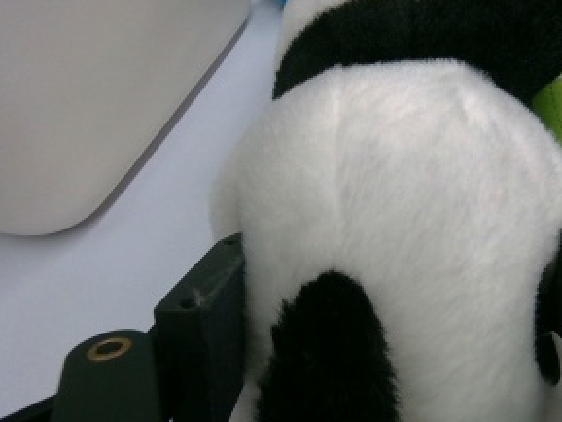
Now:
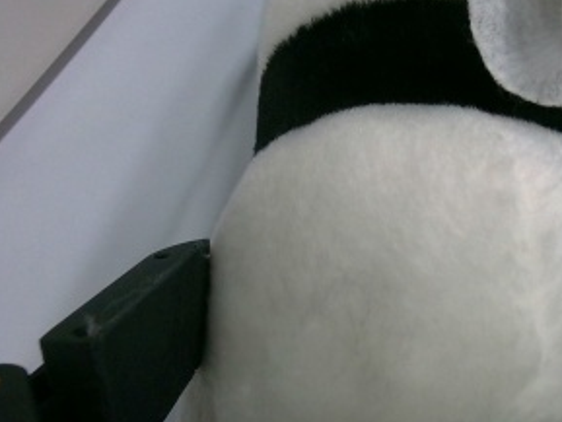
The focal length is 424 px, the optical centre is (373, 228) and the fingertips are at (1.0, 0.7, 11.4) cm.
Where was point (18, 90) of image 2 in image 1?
[134, 153]
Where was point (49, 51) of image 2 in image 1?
[157, 122]
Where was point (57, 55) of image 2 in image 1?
[162, 125]
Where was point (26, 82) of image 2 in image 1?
[140, 147]
